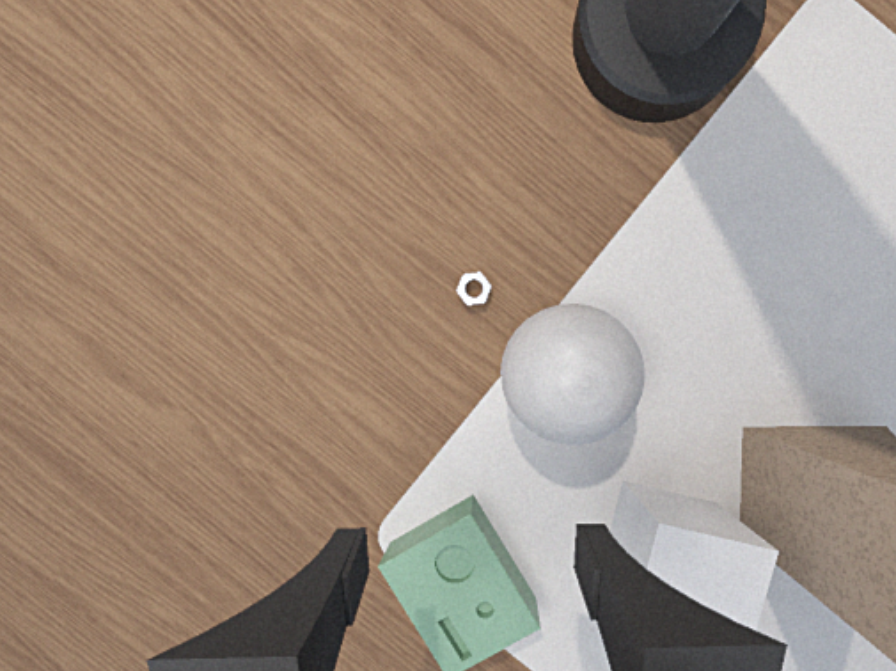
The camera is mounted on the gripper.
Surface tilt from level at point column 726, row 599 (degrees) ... 0°
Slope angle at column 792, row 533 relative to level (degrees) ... 90°
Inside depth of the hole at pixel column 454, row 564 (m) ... 0.004 metres
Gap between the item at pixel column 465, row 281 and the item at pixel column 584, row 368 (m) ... 0.028 metres
